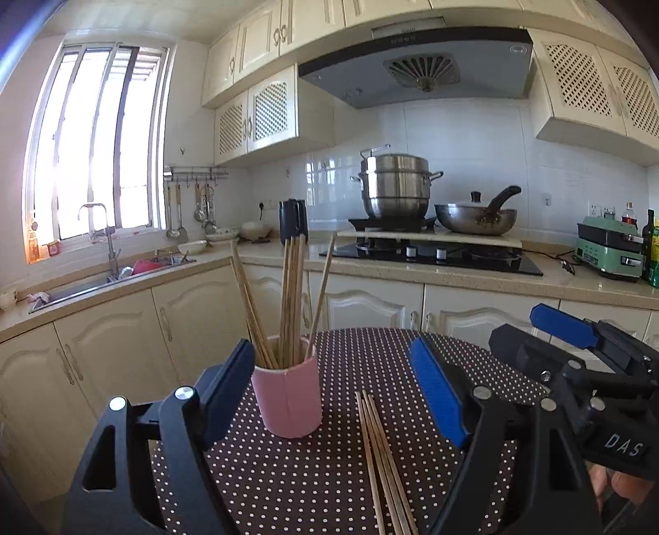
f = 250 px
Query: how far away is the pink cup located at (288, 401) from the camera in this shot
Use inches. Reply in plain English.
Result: Relative to the camera, the pink cup located at (288, 401) sits at a depth of 9.5 inches.
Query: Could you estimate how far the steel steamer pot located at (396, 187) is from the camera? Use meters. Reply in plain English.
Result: The steel steamer pot located at (396, 187) sits 0.827 meters from the camera.
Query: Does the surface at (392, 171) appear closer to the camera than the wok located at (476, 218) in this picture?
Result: no
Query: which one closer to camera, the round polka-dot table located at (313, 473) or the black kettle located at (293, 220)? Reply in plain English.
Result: Of the two, the round polka-dot table located at (313, 473) and the black kettle located at (293, 220), the one nearest the camera is the round polka-dot table.
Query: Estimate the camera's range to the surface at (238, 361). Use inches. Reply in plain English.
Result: From where the picture was taken, the surface at (238, 361) is about 3.8 inches away.
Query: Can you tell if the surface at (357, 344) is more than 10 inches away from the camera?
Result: yes
